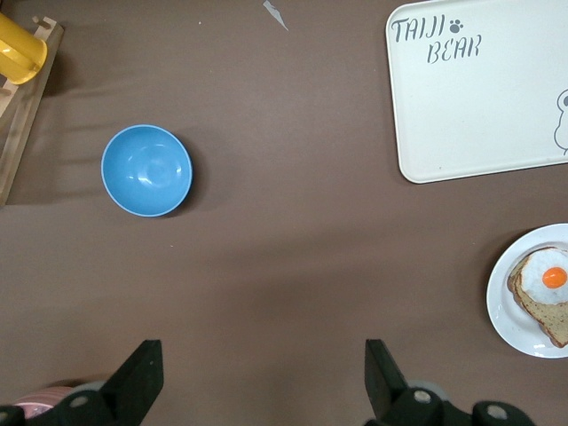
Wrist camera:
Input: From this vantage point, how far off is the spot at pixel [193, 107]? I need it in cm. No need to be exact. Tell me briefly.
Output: Looking through the camera, the spot at pixel [193, 107] is about 54 cm away.
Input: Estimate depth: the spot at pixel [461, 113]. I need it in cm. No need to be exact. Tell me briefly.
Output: The distance between the lens and the spot at pixel [461, 113] is 53 cm.
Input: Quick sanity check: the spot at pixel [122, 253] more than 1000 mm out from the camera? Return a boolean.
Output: false
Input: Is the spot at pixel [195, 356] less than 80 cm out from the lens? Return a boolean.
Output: true
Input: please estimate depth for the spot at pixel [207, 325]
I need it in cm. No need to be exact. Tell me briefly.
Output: From the viewpoint of this photo, the spot at pixel [207, 325] is 59 cm away.
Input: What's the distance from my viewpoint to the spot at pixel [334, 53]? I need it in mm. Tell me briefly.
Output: The range from the camera to the spot at pixel [334, 53] is 522 mm.
